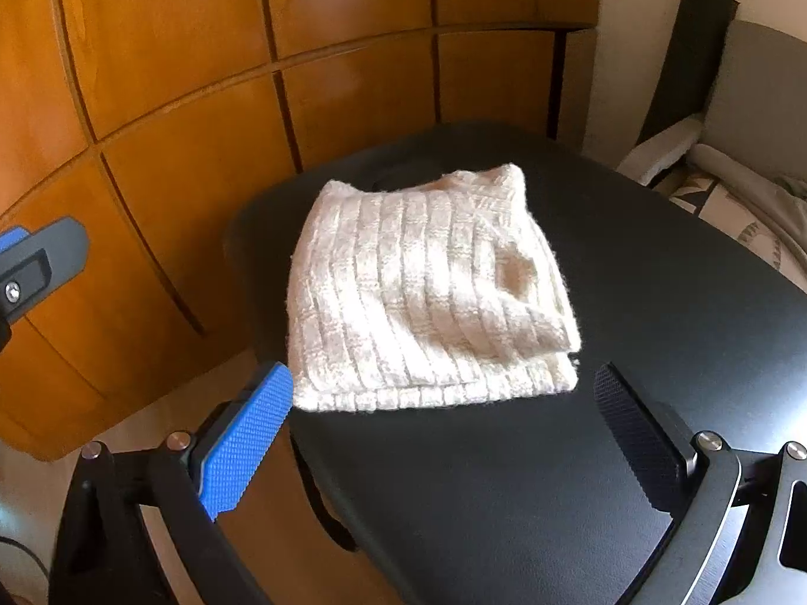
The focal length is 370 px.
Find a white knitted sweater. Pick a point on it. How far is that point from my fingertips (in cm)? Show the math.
Where the fingertips would meet: pixel (446, 349), depth ≈ 12.9 cm
White knitted sweater: pixel (429, 295), depth ≈ 29.5 cm
Forward = object depth - fingertip depth = 29.5 - 12.9 = 16.6 cm
Right of the fingertips ≈ -1.3 cm
Down from the fingertips ≈ 0.1 cm
Straight-line distance = √(forward² + right² + down²) = √(16.6² + (-1.3)² + 0.1²) = 16.7 cm
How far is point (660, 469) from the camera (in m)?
0.07
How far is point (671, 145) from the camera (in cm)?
74.3
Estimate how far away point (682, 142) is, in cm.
76.5
